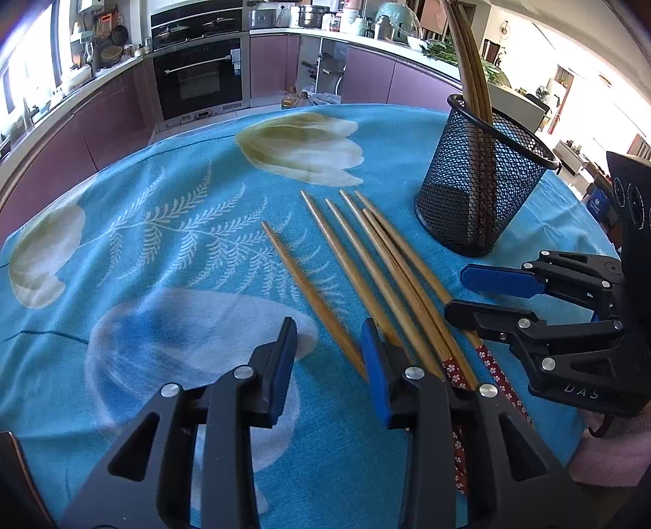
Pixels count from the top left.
### The loose chopsticks at (392, 267) — depth?
Approx. 153 millimetres.

### Of the spot at (496, 195) and the spot at (465, 112), which has the smaller depth?
The spot at (465, 112).

### How much distance separates the camera from the blue flowered cloth at (163, 252)?
Approx. 143 millimetres.

### How much further away from here is the spot at (184, 300) than the spot at (209, 380)?
Approx. 22 millimetres.

### How far is the loose chopsticks at (392, 267) from the spot at (473, 133)?
Approx. 98 millimetres.

### How far is the spot at (287, 257) from where the picture was taken?
Approx. 153 millimetres.

